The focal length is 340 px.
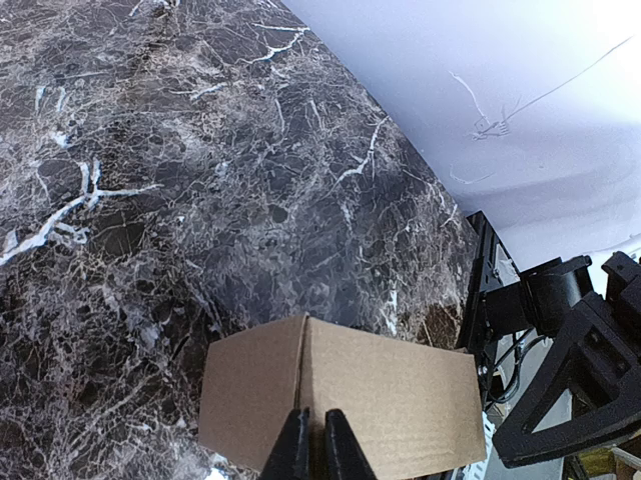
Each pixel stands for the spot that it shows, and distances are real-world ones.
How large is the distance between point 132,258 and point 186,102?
5.42 inches

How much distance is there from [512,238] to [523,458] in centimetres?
54.6

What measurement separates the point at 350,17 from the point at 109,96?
1.243ft

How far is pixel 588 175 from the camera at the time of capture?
0.430 metres

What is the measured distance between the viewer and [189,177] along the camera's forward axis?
0.741 feet

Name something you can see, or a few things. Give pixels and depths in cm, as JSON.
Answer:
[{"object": "box", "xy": [341, 400], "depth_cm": 10.2}]

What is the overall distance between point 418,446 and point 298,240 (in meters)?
0.183

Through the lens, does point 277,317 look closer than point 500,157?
Yes

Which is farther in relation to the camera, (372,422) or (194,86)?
(194,86)

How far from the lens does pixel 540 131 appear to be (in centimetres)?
42.8

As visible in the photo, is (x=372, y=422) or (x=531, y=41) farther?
(x=531, y=41)

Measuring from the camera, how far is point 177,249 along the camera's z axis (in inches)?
7.95

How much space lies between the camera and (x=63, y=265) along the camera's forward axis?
0.502 ft

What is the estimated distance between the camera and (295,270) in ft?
0.835

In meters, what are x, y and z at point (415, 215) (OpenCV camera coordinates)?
(0.122, -0.031, 0.396)

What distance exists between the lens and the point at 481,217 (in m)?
0.545

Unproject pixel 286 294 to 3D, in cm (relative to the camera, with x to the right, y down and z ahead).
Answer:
(-1.8, 3.7, 24.0)

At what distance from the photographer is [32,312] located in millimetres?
133
